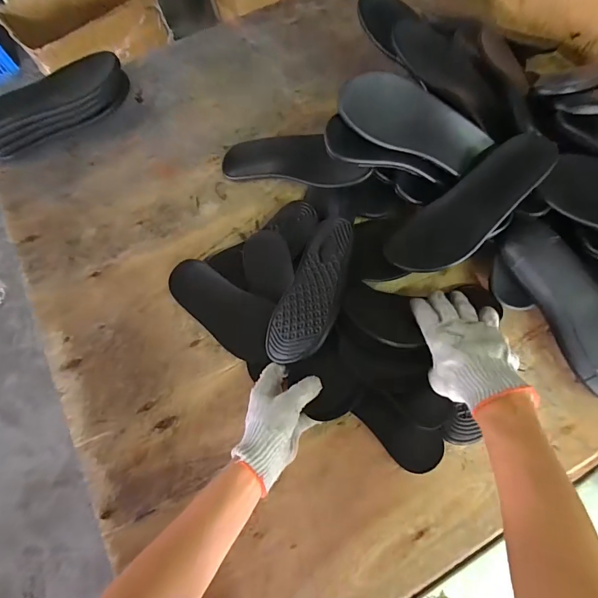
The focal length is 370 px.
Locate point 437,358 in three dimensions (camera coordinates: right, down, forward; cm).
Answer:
(16.3, 7.0, 42.7)

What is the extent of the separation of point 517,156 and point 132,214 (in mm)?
586

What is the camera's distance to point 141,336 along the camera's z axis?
544mm

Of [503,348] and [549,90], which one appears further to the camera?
[549,90]

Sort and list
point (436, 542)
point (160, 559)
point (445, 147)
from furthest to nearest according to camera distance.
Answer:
point (445, 147), point (436, 542), point (160, 559)

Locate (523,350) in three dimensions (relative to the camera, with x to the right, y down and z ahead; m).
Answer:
(0.318, 0.073, 0.511)

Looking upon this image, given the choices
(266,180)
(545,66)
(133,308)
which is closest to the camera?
(133,308)

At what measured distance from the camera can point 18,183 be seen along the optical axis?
25.92 inches

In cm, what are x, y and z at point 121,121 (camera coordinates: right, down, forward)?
(-32.4, -32.6, 68.6)

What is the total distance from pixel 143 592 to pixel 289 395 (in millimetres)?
213

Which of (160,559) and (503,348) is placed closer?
(160,559)

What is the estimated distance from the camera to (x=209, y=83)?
715mm

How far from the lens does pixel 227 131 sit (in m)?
0.671

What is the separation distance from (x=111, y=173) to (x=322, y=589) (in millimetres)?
681

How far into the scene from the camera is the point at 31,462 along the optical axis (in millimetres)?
1256

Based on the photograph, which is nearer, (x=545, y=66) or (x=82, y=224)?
(x=82, y=224)

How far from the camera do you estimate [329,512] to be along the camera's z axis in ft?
1.482

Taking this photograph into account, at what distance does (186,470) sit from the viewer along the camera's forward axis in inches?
19.13

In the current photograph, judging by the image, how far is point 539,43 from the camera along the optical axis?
643 mm

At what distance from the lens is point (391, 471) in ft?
1.517

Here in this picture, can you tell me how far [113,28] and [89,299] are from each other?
1332 millimetres

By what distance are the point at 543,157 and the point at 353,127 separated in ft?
0.826

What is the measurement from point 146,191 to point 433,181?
0.456 metres
